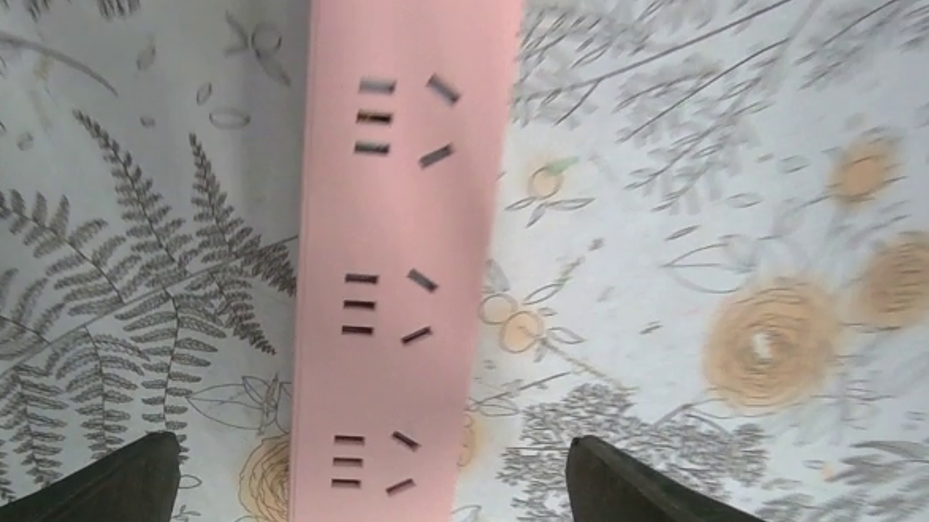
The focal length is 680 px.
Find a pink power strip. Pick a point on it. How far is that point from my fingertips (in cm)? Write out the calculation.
Where the fingertips would meet: pixel (374, 447), depth ~ 14.9 cm
Pink power strip: pixel (411, 29), depth ~ 14.1 cm
Ahead = object depth - fingertip depth = 14.1 - 14.9 = -0.8 cm
Right of the fingertips ~ 0.8 cm
Down from the fingertips ~ -8.8 cm
Total distance = sqrt(ahead**2 + right**2 + down**2) = sqrt((-0.8)**2 + 0.8**2 + (-8.8)**2) = 8.9 cm
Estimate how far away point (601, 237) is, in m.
0.189
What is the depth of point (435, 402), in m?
0.172
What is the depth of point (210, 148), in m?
0.174
